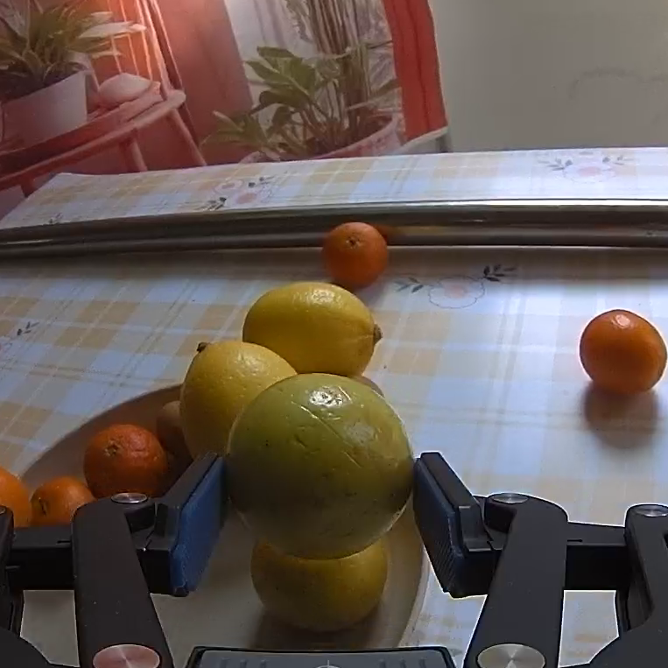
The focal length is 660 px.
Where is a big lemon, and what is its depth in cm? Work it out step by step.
Location: (226, 374)
Opposite edges: (183, 431), (260, 347)
Size in pixels = sqrt((260 - 183)^2 + (431 - 347)^2) = 114 px
Real size ≈ 4.7 cm
Distance from the camera = focal length * real size / size in pixels = 660 * 4.7 / 114 = 27.2 cm
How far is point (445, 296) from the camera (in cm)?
36.4
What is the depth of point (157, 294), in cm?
44.0
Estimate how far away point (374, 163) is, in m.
0.531
